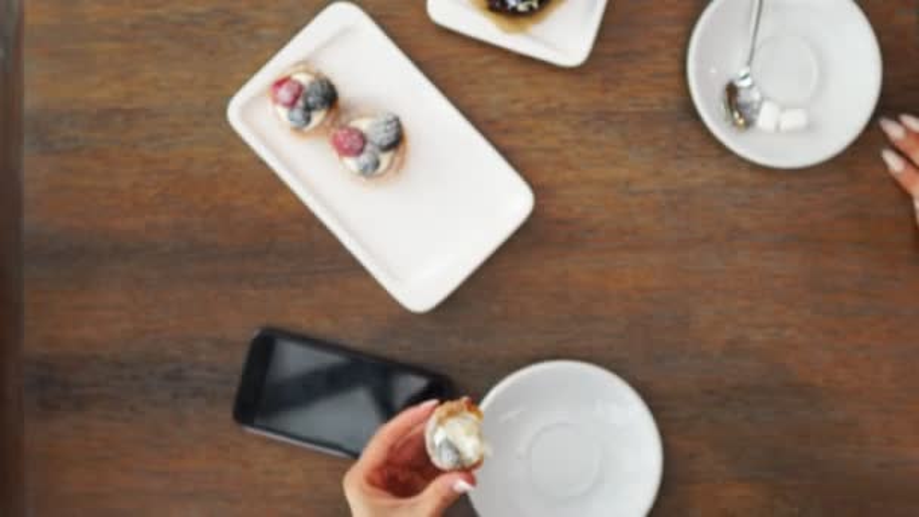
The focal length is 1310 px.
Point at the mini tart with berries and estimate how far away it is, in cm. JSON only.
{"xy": [371, 144], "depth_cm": 87.2}
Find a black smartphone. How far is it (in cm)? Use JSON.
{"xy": [325, 392], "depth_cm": 87.7}
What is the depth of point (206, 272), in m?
0.881
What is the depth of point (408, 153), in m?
0.891
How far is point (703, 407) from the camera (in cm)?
86.9
